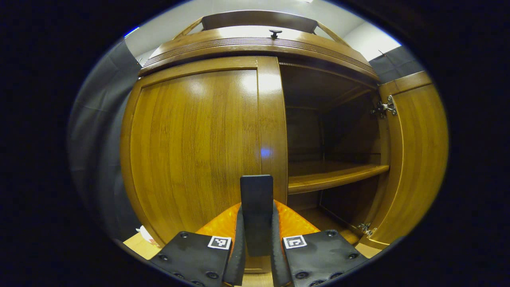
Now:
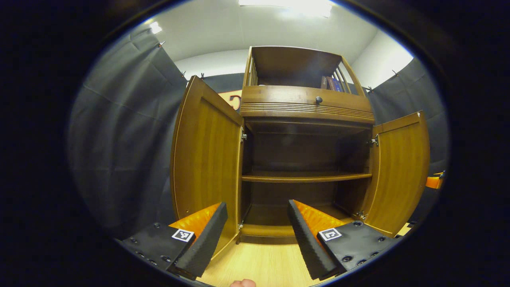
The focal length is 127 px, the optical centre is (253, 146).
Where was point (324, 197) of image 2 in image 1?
[306, 198]
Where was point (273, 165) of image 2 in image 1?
hidden
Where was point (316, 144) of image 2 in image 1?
[287, 122]
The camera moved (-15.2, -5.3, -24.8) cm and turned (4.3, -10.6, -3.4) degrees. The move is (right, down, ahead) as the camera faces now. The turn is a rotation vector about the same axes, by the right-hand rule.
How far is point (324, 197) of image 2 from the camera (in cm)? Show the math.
Match in image 1: (306, 198)
Lens distortion: too large to triangulate
Depth by eye ≈ 69.2 cm
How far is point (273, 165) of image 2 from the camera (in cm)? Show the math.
Match in image 1: hidden, so can't triangulate
Depth by eye ≈ 74.2 cm
